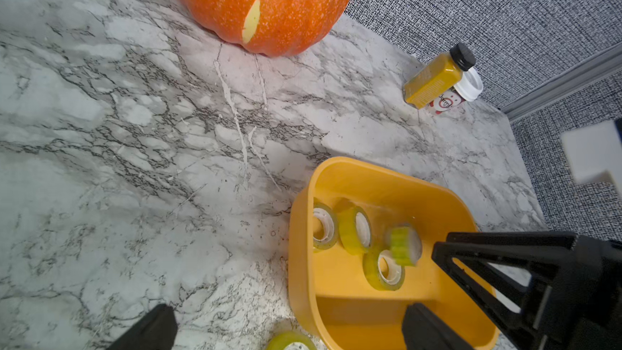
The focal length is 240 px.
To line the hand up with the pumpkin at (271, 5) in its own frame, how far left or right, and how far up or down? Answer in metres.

Left 0.012 metres and up 0.121 metres

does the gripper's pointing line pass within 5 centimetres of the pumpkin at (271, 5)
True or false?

False

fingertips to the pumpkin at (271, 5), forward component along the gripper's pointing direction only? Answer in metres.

0.212 metres

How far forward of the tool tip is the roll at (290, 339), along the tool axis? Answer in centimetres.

6.1 centimetres

